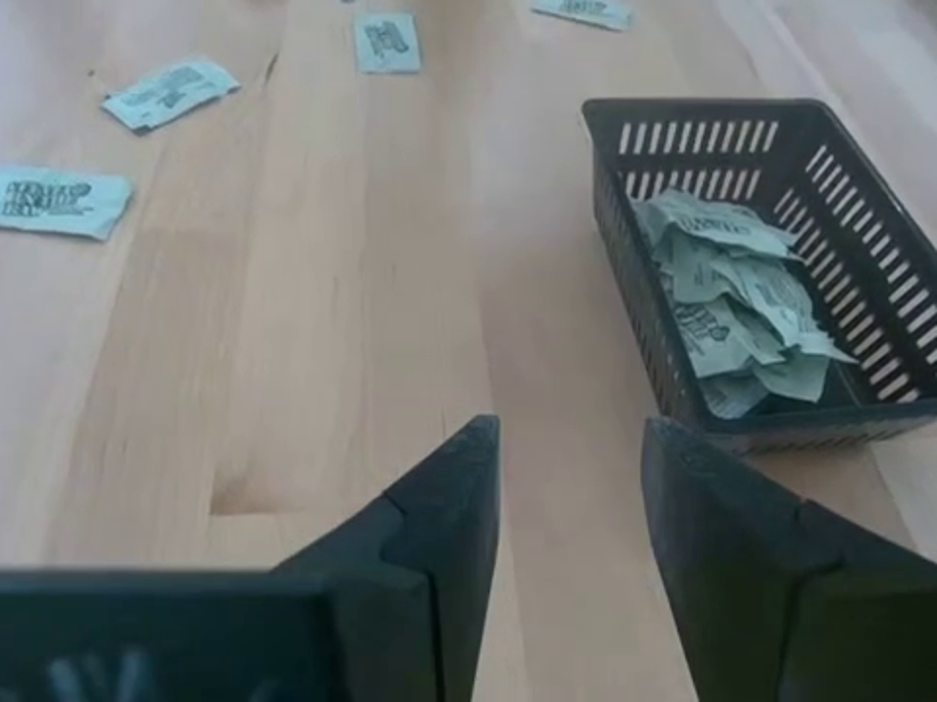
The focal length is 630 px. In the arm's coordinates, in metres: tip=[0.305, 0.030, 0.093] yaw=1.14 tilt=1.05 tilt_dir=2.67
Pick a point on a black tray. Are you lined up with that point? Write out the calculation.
Black tray: pixel (904, 293)
Where the gripper would land if lowered vertically: (523, 628)
Error right in the image ≈ 0.139 m
Error up in the image ≈ 0.110 m
Image right, in the arm's axes = (cos(yaw), sin(yaw)) = (cos(1.14), sin(1.14)) = (0.418, 0.909)
Image up, in the arm's axes = (-sin(yaw), cos(yaw)) = (-0.909, 0.418)
Move = error right × image right + error up × image up = 0.139 × (0.418, 0.909) + 0.110 × (-0.909, 0.418) = (-0.042, 0.172) m
Goal = tip + move = (0.305, 0.030) + (-0.042, 0.172) = (0.263, 0.202) m
Length of the move = √((-0.042)² + 0.172²) = 0.177 m
Lined up (within 0.02 m)? 0.177 ≥ 0.02, so no
